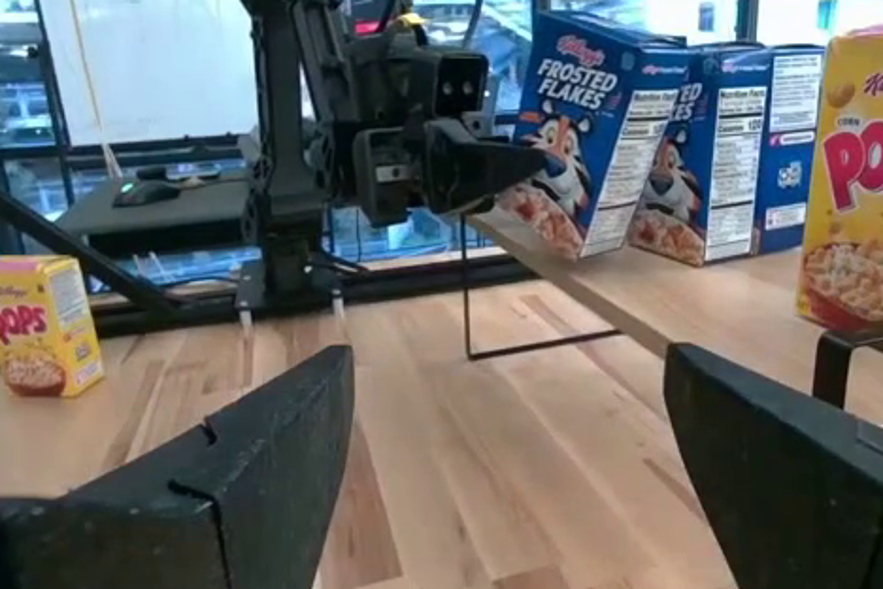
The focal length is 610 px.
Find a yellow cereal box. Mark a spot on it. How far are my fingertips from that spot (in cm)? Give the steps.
Where the fingertips would meet: at (518, 367), depth ≈ 10.9 cm
Yellow cereal box: at (29, 289), depth ≈ 52.2 cm
Forward = object depth - fingertip depth = 52.2 - 10.9 = 41.3 cm
Right of the fingertips ≈ -38.1 cm
Down from the fingertips ≈ 0.4 cm
Distance = √(forward² + right² + down²) = √(41.3² + (-38.1)² + 0.4²) = 56.2 cm
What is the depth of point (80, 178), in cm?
304.3
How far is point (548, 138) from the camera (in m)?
0.35
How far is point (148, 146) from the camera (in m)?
2.99
